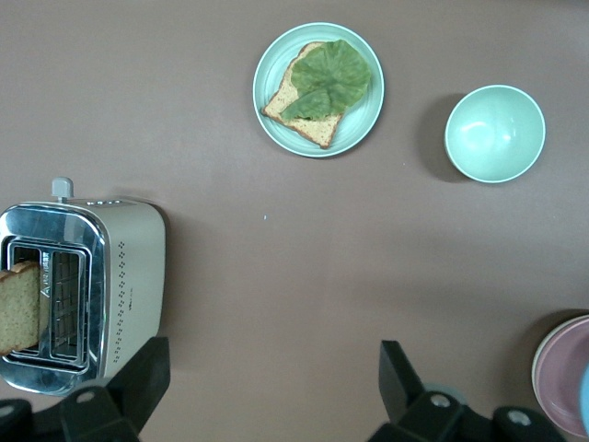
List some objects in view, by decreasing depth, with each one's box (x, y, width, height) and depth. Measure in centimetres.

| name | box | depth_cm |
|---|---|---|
| mint green plate | [253, 23, 131, 134] | 55.5 |
| bread slice | [261, 41, 82, 108] | 54.7 |
| pink plate | [532, 315, 57, 122] | 53.9 |
| mint green bowl | [445, 85, 101, 98] | 53.6 |
| green lettuce leaf | [281, 40, 90, 81] | 52.9 |
| silver toaster | [0, 178, 165, 218] | 43.4 |
| bread slice | [0, 262, 40, 93] | 43.1 |

